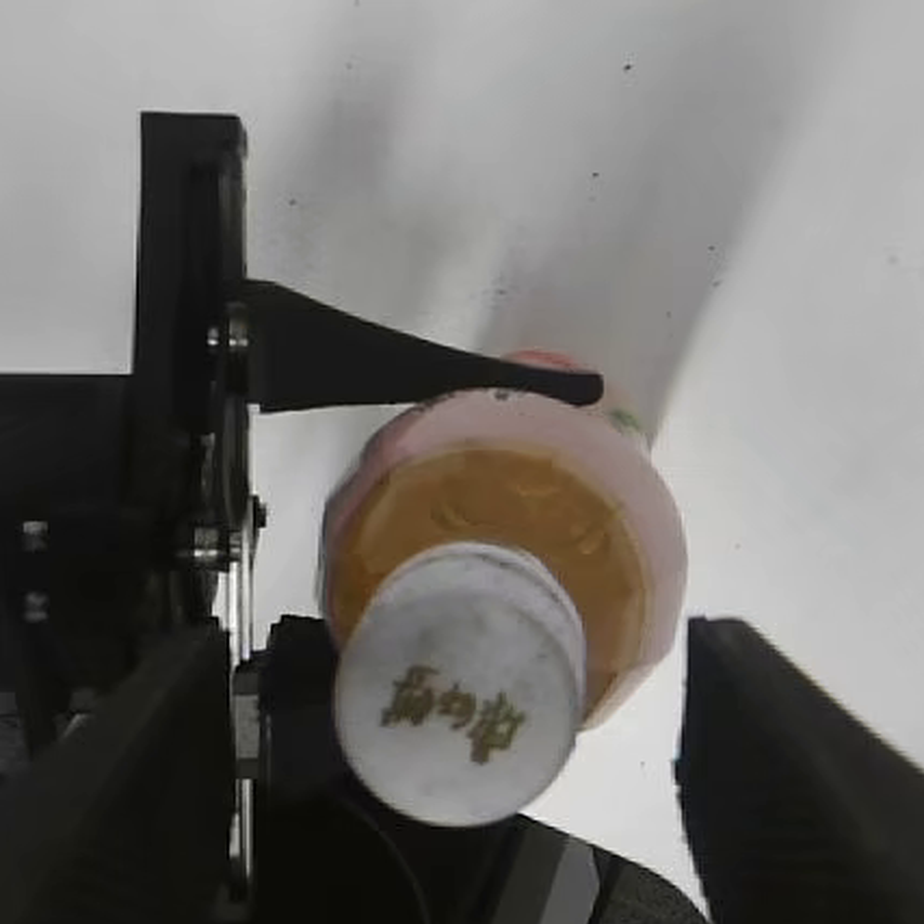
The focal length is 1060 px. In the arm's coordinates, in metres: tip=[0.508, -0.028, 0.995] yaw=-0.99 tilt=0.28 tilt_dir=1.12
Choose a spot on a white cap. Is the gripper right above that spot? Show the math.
White cap: pixel (462, 661)
Going straight down, the gripper lands at: (462, 697)
Offset right in the picture ≈ 0.000 m
Offset up in the picture ≈ 0.004 m
Picture right, in the arm's axes = (cos(yaw), sin(yaw)) = (cos(-0.99), sin(-0.99)) = (0.549, -0.836)
Picture up, in the arm's axes = (-sin(yaw), cos(yaw)) = (0.836, 0.549)
Move = offset right · picture right + offset up · picture up = 0.000 · (0.549, -0.836) + 0.004 · (0.836, 0.549) = (0.003, 0.002) m
New position = tip + move = (0.508, -0.028) + (0.003, 0.002) = (0.511, -0.026) m
Distance to move = √(0.003² + 0.002²) = 0.004 m
Lined up (within 0.02 m)? 0.004 < 0.02, so yes
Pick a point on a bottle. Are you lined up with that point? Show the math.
Bottle: pixel (568, 606)
Going straight down, the gripper lands at: (462, 697)
Offset right in the picture ≈ 0.012 m
Offset up in the picture ≈ 0.008 m
Picture right, in the arm's axes = (cos(yaw), sin(yaw)) = (cos(-0.99), sin(-0.99)) = (0.549, -0.836)
Picture up, in the arm's axes = (-sin(yaw), cos(yaw)) = (0.836, 0.549)
Move = offset right · picture right + offset up · picture up = 0.012 · (0.549, -0.836) + 0.008 · (0.836, 0.549) = (0.013, -0.006) m
New position = tip + move = (0.508, -0.028) + (0.013, -0.006) = (0.521, -0.034) m
Distance to move = √(0.013² + (-0.006)²) = 0.014 m
Lined up (within 0.02 m)? 0.014 < 0.02, so yes
